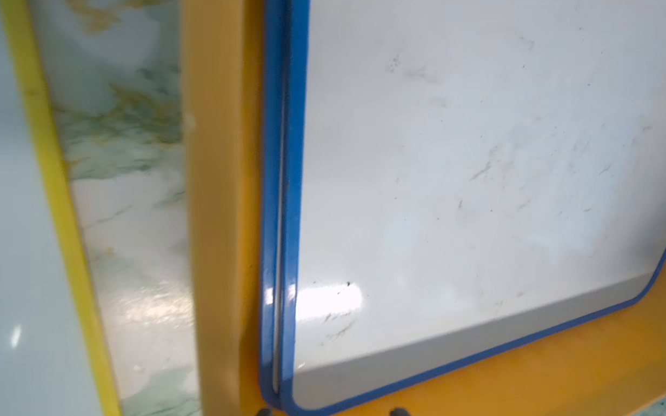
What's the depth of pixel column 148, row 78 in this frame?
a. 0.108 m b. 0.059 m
a. 0.108 m
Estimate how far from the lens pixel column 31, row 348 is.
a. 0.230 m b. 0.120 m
b. 0.120 m
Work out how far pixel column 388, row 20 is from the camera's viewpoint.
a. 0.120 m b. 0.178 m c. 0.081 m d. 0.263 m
a. 0.120 m
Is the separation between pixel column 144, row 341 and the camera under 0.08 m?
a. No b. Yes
a. No
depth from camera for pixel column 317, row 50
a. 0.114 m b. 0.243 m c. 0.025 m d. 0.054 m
a. 0.114 m
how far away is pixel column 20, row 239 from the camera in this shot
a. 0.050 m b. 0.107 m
b. 0.107 m
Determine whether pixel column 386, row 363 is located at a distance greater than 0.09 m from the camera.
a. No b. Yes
b. Yes
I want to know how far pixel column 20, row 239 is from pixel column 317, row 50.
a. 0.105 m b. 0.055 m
a. 0.105 m
